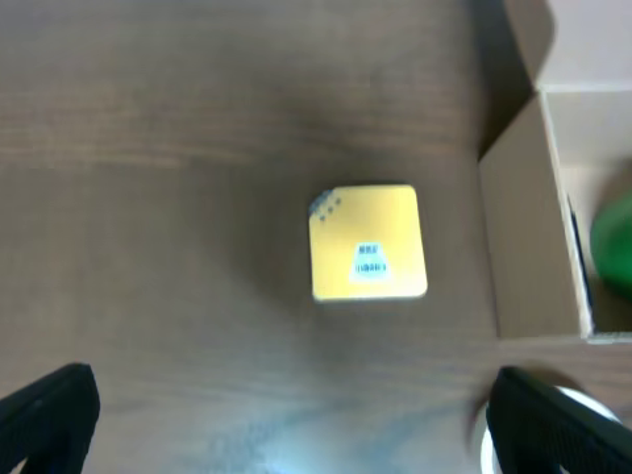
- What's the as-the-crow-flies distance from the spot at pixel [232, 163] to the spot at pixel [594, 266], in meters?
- Approximately 0.282 meters.
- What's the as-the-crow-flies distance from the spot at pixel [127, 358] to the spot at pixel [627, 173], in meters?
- Approximately 0.401 meters.
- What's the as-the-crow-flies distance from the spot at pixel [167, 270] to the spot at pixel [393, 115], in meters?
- Approximately 0.217 meters.
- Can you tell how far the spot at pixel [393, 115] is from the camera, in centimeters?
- The camera is 35.3 centimeters from the spot at pixel [393, 115].
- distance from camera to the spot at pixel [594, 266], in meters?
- 0.322 meters or so.
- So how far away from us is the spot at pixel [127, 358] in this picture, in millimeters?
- The depth is 300 millimeters.
